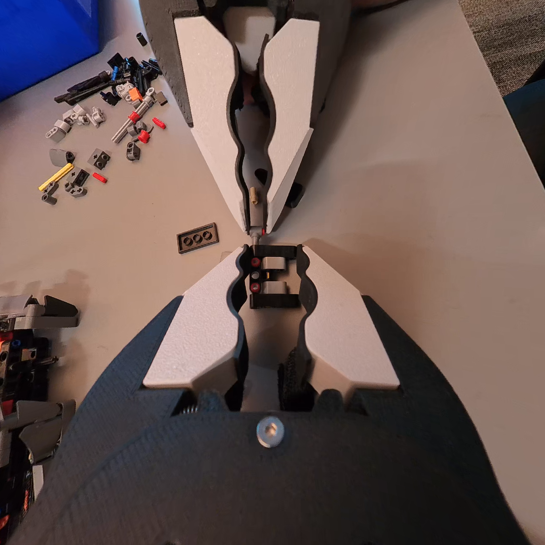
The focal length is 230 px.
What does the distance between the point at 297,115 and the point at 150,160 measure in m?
0.152

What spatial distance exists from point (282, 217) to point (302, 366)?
4.49 inches

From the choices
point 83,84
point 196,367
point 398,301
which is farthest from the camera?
point 83,84

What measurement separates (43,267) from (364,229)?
268 millimetres

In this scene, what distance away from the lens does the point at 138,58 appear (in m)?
0.245

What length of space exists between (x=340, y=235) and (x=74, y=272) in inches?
8.54

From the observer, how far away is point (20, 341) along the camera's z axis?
0.161 meters

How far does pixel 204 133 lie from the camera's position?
0.119m

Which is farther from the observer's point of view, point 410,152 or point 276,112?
point 410,152

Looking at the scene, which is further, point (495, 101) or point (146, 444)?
point (495, 101)

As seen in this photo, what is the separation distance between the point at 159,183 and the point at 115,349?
0.450 feet

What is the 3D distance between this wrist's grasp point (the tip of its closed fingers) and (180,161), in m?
0.122

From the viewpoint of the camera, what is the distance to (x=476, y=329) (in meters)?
0.123

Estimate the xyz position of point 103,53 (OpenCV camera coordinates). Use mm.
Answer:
(-193, -251, 262)

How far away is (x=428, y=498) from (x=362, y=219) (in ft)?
0.449

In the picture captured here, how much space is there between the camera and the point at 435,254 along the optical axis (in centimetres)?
13.6

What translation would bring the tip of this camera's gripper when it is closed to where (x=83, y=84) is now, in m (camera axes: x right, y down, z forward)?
(-0.203, -0.186, 0.093)

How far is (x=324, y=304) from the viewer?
0.089 m

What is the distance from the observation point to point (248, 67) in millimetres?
129

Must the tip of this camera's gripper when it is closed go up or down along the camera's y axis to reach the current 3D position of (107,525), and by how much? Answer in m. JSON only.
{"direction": "down", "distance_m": 0.057}

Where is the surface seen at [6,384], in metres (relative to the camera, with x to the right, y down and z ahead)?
(-0.174, 0.073, 0.149)

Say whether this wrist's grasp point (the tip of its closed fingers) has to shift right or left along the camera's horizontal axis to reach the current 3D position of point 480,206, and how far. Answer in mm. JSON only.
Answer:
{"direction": "right", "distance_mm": 124}

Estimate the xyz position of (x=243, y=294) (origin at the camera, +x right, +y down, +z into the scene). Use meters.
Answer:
(-0.014, 0.011, 0.110)

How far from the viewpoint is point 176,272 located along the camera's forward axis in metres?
0.172

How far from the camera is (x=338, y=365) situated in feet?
0.218

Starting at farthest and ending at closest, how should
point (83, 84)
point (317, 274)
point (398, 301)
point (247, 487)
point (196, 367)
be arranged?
point (83, 84), point (398, 301), point (317, 274), point (196, 367), point (247, 487)

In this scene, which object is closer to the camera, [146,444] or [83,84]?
[146,444]
